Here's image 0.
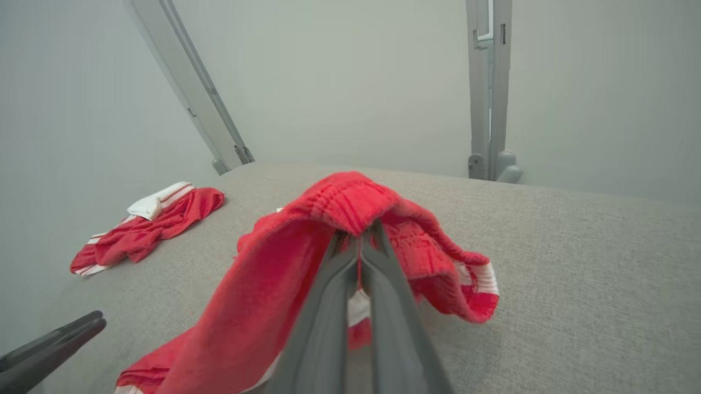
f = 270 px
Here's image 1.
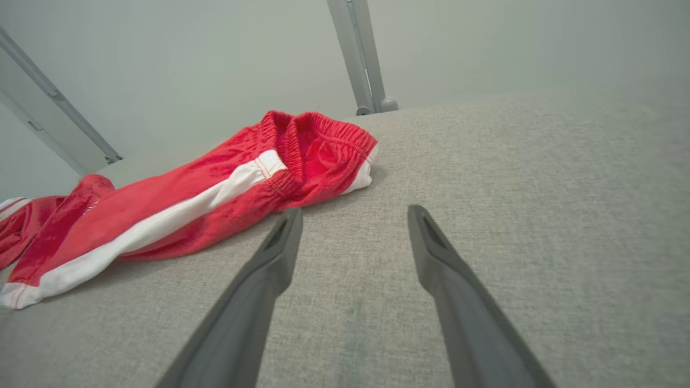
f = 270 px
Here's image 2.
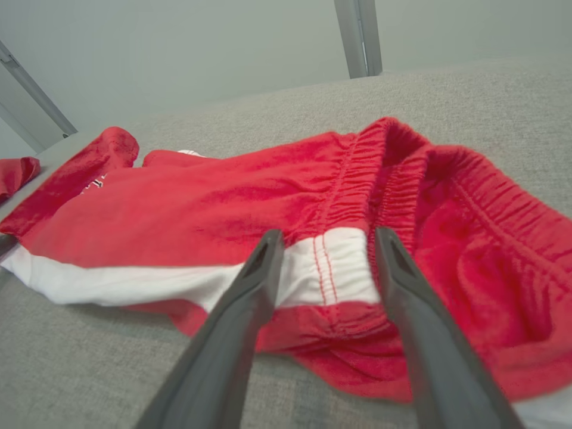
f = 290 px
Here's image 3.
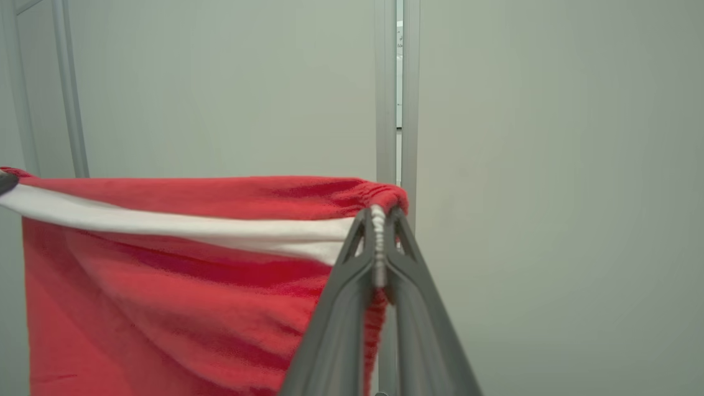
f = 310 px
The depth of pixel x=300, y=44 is 51.1 cm.
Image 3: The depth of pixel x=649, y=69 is 35.5 cm.
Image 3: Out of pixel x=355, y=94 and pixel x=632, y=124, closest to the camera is pixel x=632, y=124.
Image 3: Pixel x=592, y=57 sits 37.3 cm from the camera.
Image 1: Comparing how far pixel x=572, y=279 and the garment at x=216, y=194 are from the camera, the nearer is pixel x=572, y=279.
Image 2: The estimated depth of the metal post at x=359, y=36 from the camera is 56.2 cm.
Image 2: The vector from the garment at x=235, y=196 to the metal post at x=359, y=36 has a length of 57.7 cm.
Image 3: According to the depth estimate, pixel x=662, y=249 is 37.5 cm from the camera.
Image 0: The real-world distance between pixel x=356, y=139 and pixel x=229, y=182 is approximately 40.2 cm.
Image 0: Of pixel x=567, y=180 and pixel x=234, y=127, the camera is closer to pixel x=567, y=180.
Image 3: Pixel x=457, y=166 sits 45.9 cm from the camera.
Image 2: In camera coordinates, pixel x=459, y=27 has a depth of 49.1 cm.
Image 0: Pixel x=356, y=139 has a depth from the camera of 83.0 cm.
